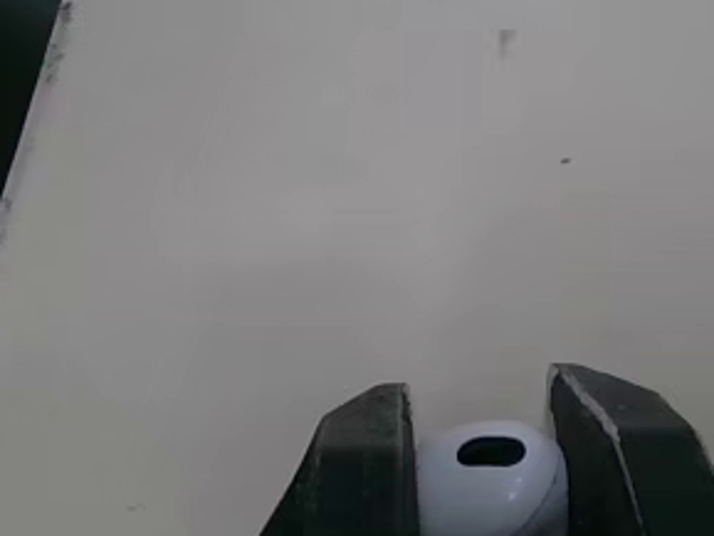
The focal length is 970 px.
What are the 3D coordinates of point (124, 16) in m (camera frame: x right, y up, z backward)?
(-0.031, 0.033, -0.131)

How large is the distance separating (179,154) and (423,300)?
1.45 inches

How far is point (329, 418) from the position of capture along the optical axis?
0.084 m

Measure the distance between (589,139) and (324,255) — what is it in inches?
1.43

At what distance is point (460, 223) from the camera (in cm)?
12.0

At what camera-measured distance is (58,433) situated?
0.122 metres

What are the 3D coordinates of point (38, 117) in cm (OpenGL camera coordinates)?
(-4.2, 2.0, -13.1)

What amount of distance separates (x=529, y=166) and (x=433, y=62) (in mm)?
19

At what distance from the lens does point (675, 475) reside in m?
0.073

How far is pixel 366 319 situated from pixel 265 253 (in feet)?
0.051

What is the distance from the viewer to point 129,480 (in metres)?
0.120

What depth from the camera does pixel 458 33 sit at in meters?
0.126

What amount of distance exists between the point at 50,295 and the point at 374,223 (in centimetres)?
4.3

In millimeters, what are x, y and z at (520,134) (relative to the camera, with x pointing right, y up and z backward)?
(21, 17, -122)

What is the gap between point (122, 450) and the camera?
4.75 inches

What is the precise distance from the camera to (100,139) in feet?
0.420

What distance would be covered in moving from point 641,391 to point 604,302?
3.0cm

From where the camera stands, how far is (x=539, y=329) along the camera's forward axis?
0.117 metres
